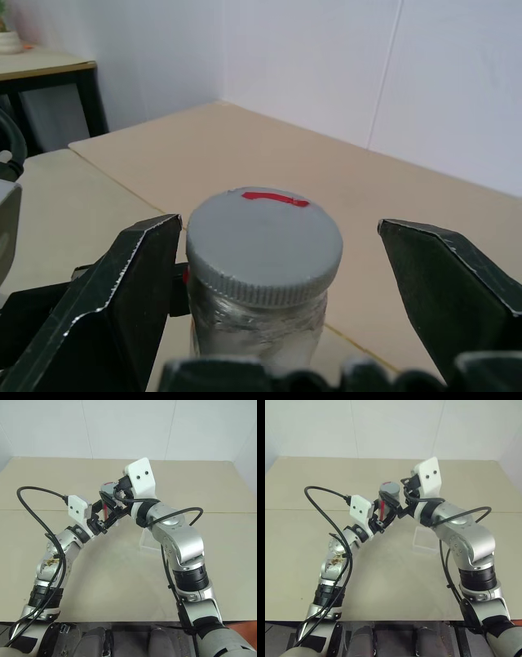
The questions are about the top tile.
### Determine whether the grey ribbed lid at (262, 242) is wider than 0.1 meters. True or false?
false

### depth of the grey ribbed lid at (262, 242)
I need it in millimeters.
It's about 83 millimeters away.

